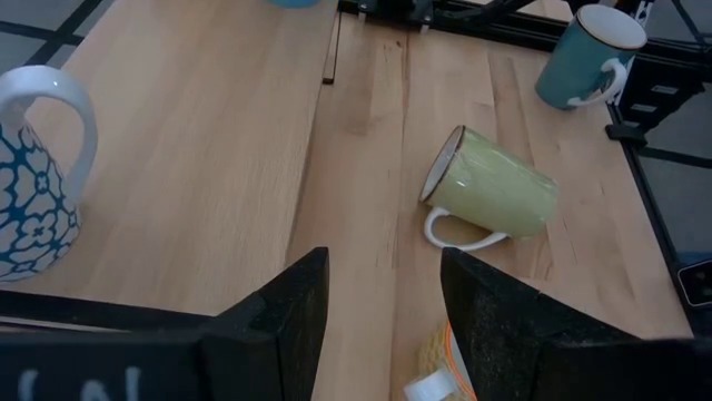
Camera-frame coordinates of the handle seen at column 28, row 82 (x forward, y right, z down), in cm?
14.0, -13.0, -4.8
camera frame (x forward, y right, z down): where is the blue-patterned mug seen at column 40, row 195 relative to the fingertip point, in cm?
5.7, -15.9, -2.3
